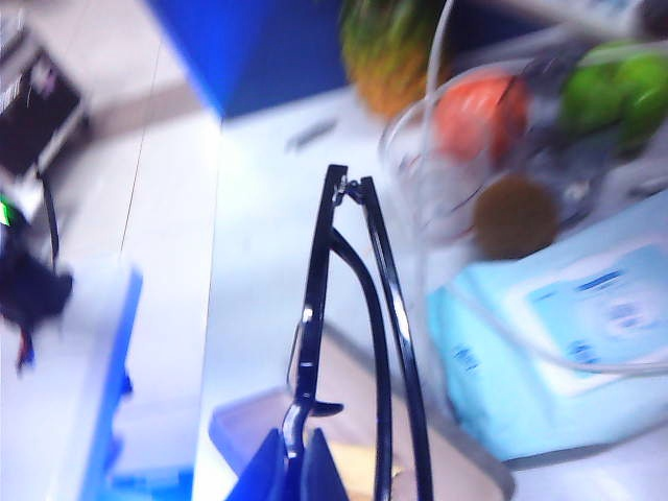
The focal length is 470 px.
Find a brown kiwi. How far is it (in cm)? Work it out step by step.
Pixel: (514, 213)
Endpoints: (510, 174), (518, 257)
Apparent size = sqrt((518 - 510)**2 + (257 - 174)**2) = 83 px
Actual size ~ 5.9 cm
Depth = focal length * actual size / apparent size = 470 * 5.9 / 83 = 33.4 cm
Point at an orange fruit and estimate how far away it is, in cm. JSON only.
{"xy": [476, 111], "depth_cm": 35.8}
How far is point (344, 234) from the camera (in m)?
0.427
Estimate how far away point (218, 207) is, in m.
0.490
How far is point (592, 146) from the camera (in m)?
0.379
